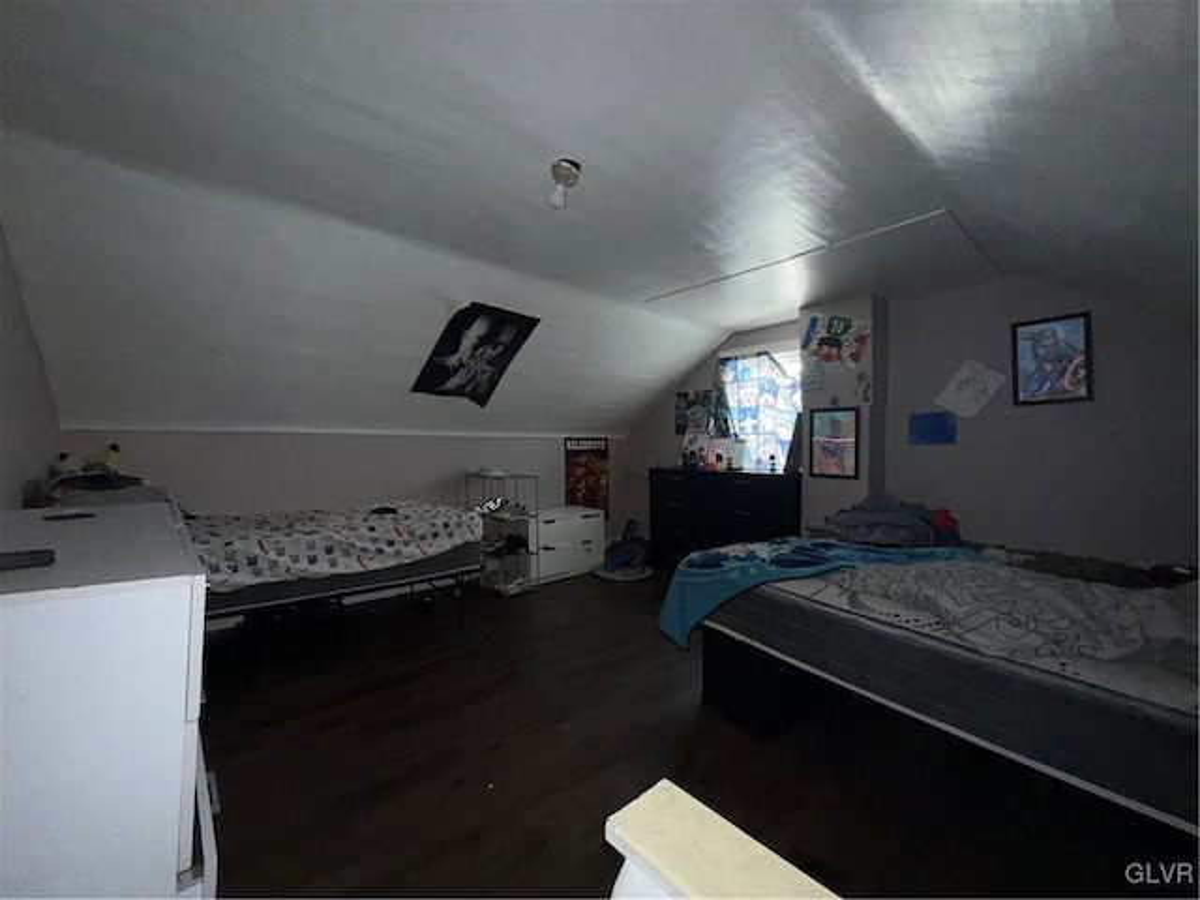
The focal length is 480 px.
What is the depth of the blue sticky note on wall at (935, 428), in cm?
328.7
